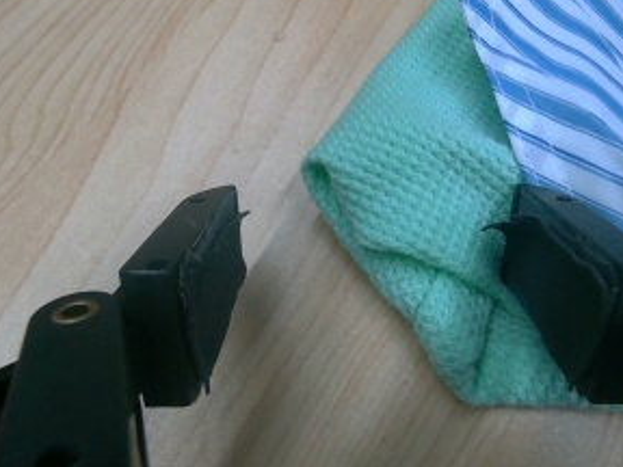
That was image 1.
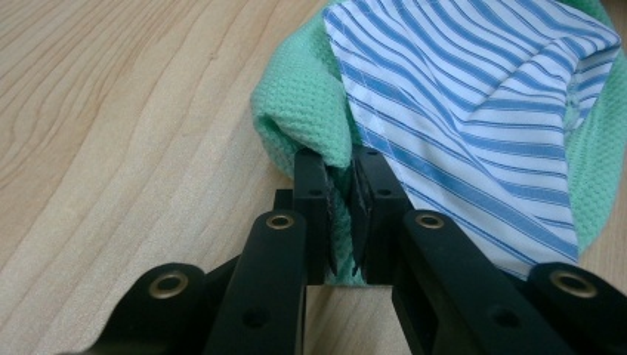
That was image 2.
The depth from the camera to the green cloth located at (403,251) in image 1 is 0.084 metres.
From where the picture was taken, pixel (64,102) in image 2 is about 0.124 metres away.
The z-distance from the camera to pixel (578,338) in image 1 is 0.066 metres.
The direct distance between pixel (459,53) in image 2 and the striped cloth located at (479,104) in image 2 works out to 0.028 metres.
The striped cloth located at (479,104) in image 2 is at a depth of 0.130 metres.
